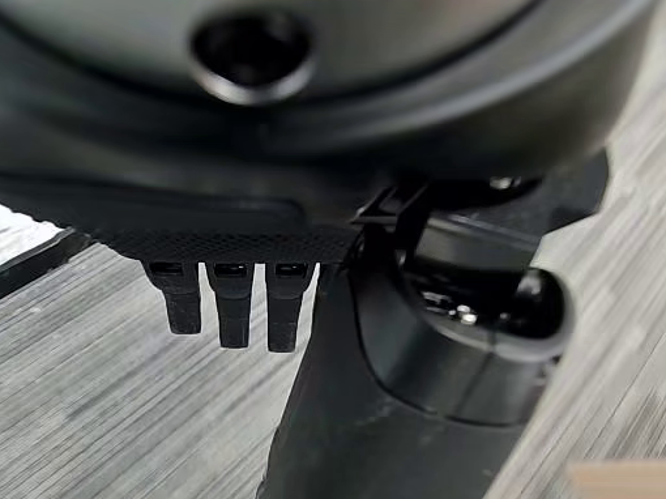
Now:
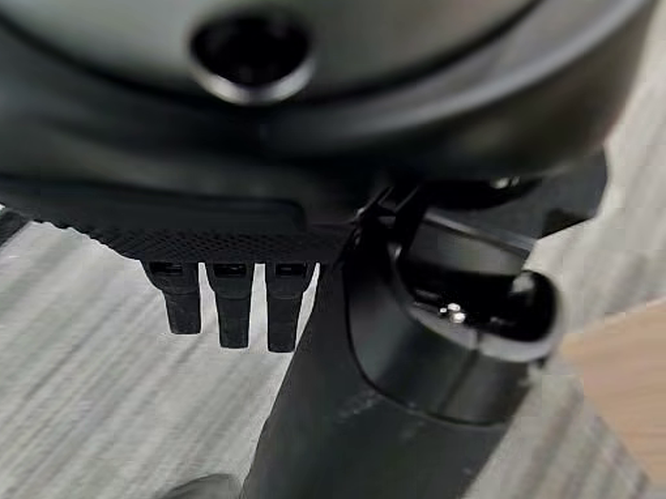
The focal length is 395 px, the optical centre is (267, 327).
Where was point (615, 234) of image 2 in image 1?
[637, 369]
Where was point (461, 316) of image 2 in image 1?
on the gripper
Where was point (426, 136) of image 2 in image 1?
on the gripper
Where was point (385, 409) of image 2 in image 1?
on the gripper
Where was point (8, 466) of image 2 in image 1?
[39, 486]
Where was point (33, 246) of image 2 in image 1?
[110, 261]
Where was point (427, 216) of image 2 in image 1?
on the gripper
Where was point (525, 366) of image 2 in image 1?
on the gripper
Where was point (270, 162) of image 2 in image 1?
on the gripper
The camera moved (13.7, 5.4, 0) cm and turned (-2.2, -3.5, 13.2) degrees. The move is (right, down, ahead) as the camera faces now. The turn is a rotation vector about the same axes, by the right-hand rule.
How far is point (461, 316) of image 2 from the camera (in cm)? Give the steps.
Match in image 1: it moves with the camera, so can't triangulate
Depth ≈ 5.3 cm
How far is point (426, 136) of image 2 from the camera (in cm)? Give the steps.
Match in image 1: it moves with the camera, so can't triangulate
Depth ≈ 4.3 cm
